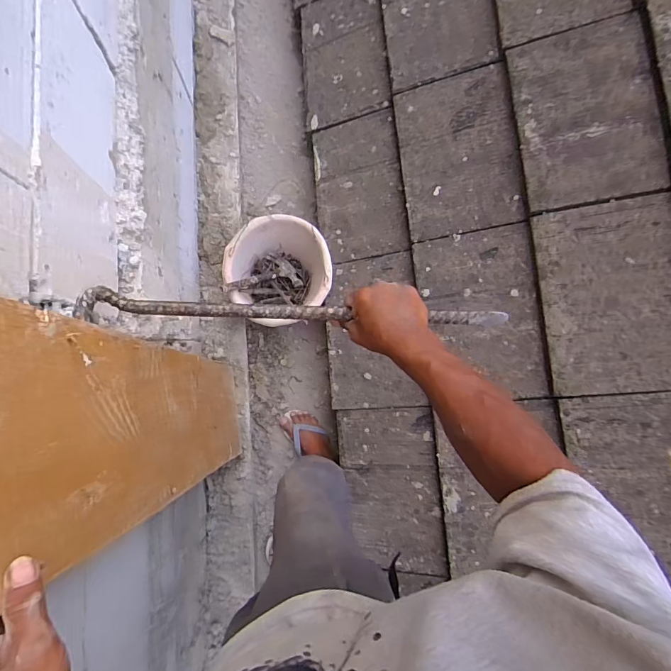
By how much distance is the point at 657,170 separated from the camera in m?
0.788

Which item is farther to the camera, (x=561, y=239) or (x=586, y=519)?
(x=561, y=239)

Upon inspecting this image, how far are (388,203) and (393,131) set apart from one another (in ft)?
0.613

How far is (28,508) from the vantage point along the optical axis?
32.2 centimetres

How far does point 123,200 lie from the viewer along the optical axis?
625mm

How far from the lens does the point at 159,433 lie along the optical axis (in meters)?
0.585

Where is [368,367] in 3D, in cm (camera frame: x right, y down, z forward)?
(8.5, 8.2, 103.1)

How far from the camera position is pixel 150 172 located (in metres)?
0.718

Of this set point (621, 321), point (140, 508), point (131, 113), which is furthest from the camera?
point (621, 321)

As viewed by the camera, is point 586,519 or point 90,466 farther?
point 90,466

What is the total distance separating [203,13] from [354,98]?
0.598 m

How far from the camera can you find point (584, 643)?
8.03 inches

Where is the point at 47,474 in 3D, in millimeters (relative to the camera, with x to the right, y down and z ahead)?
(-252, 121, 348)

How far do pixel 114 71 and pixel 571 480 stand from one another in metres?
0.837

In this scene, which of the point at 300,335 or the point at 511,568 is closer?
the point at 511,568

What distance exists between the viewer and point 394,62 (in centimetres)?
101.4

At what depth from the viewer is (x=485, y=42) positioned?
3.106 ft

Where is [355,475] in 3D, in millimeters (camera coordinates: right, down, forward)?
(52, 363, 1032)

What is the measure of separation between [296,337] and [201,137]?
662 millimetres

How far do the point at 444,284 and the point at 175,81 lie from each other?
841mm

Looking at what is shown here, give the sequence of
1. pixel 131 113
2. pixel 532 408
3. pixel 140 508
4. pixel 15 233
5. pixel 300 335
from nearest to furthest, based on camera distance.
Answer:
1. pixel 15 233
2. pixel 140 508
3. pixel 131 113
4. pixel 532 408
5. pixel 300 335

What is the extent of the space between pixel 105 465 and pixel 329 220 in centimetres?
84.7

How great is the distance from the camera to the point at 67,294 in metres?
0.473
